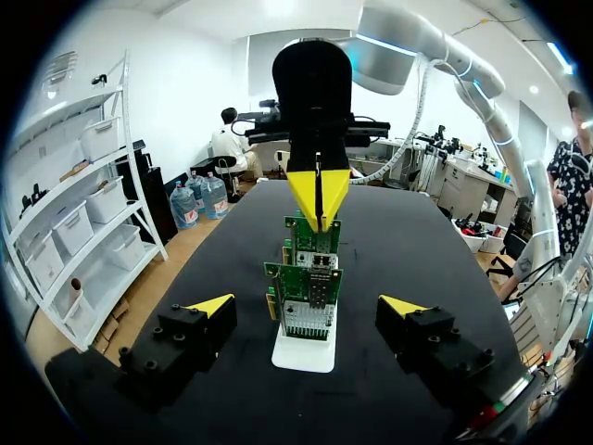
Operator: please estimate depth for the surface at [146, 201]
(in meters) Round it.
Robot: 1.27 m
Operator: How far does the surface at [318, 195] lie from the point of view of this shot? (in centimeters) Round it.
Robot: 14 cm
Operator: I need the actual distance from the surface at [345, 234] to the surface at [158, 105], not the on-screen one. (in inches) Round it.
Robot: 93 in
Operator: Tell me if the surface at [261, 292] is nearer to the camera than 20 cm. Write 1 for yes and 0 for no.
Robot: 0
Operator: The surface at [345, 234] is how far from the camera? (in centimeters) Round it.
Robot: 46 cm
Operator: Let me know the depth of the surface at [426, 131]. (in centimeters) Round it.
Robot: 234 cm
